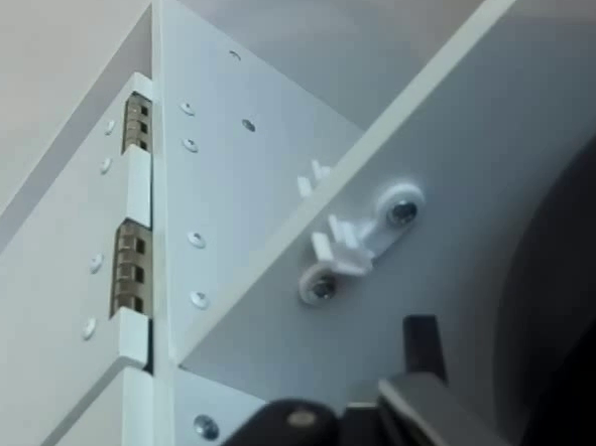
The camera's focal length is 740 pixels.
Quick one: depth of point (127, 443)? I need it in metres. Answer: 0.19 m
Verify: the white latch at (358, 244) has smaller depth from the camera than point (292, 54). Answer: yes
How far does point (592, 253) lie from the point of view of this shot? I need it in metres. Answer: 0.14 m
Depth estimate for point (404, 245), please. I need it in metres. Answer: 0.19 m
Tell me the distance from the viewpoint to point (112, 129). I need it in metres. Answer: 0.34 m
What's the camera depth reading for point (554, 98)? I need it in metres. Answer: 0.17 m
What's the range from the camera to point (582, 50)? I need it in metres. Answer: 0.16 m
